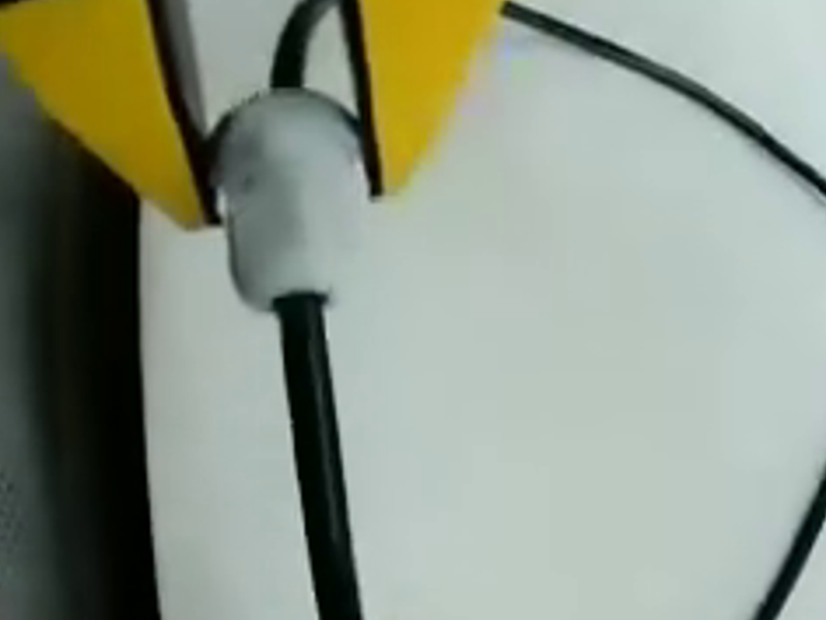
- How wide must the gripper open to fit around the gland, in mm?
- 21 millimetres
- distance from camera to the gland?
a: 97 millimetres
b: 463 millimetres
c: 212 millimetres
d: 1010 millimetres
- a
